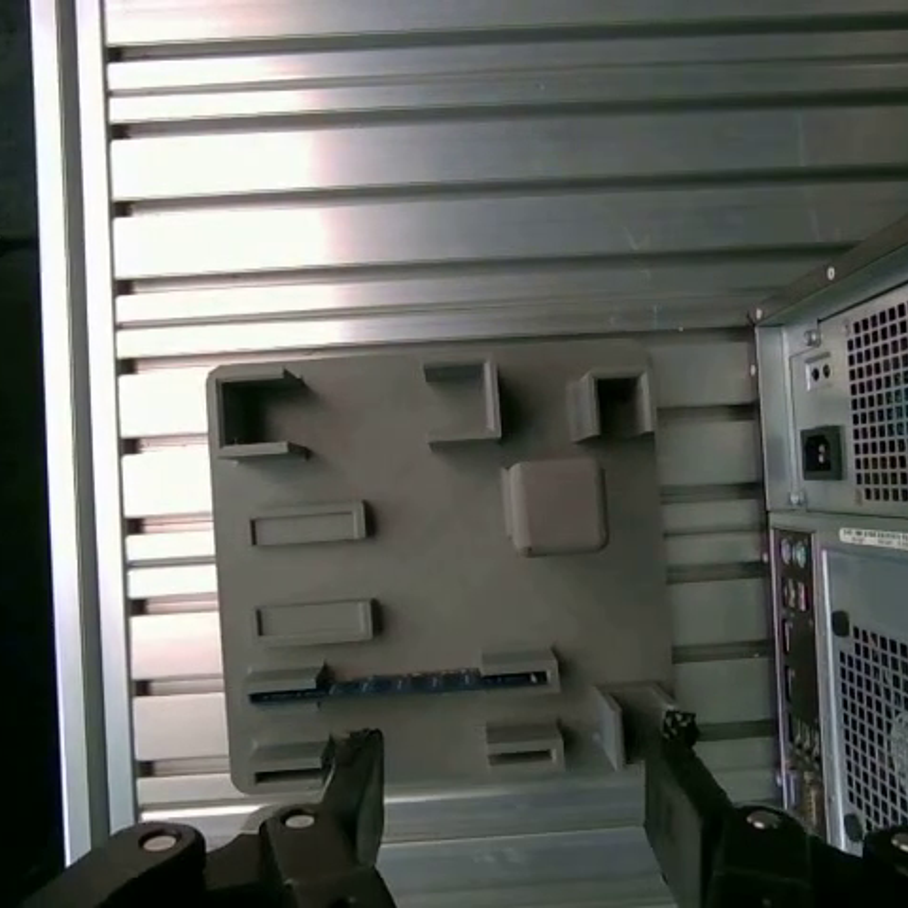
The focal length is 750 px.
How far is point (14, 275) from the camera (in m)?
1.206
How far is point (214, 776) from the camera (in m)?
0.366
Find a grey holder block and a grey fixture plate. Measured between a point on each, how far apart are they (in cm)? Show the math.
Grey holder block: pixel (608, 398), depth: about 35.8 cm
Grey fixture plate: pixel (360, 464), depth: about 36.5 cm
Difference in the image plane: about 12.3 cm
Depth difference = 36.5 - 35.8 = 0.7 cm
Straight-line distance = sqrt(difference in the image plane^2 + depth difference^2) = sqrt(12.3^2 + 0.7^2) = 12.3 cm
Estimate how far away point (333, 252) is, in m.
0.376
